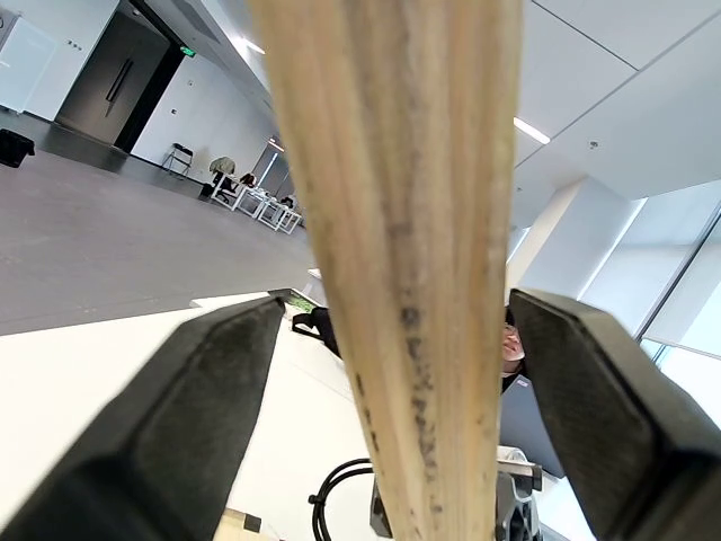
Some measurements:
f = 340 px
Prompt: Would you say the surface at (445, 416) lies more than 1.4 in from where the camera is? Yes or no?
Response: yes

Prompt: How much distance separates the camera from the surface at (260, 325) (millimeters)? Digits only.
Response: 86

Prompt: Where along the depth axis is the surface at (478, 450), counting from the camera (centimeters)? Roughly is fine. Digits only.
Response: 9

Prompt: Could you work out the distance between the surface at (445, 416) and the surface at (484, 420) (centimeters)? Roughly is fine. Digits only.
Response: 1

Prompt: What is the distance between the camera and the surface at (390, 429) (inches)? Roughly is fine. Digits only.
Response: 3

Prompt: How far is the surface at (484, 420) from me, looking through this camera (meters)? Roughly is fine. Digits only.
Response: 0.08

